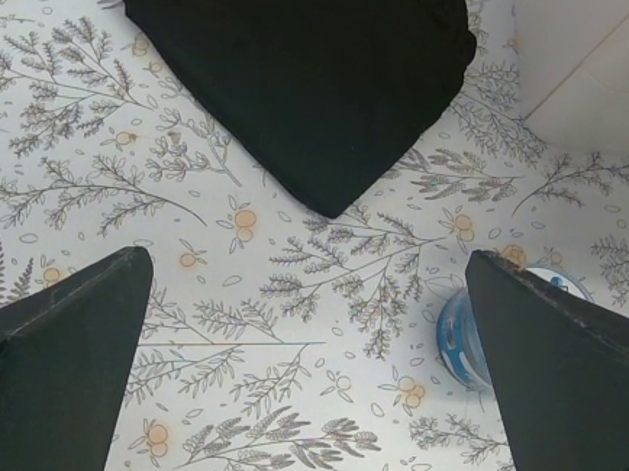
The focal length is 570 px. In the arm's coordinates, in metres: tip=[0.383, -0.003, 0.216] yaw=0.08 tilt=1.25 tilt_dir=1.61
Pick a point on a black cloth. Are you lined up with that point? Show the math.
Black cloth: at (326, 49)
Where the gripper would land if lowered vertically: (270, 345)
Gap right in the picture ≈ 0.029 m
Gap up in the picture ≈ 0.186 m
Picture right, in the arm's axes = (cos(yaw), sin(yaw)) = (cos(0.08), sin(0.08)) = (0.997, 0.080)
Picture up, in the arm's axes = (-sin(yaw), cos(yaw)) = (-0.080, 0.997)
Move = gap right × picture right + gap up × picture up = 0.029 × (0.997, 0.080) + 0.186 × (-0.080, 0.997) = (0.014, 0.188) m
New position = tip + move = (0.383, -0.003) + (0.014, 0.188) = (0.397, 0.185) m
Length of the move = √(0.014² + 0.188²) = 0.189 m
Lined up (within 0.02 m)? 0.189 ≥ 0.02, so no
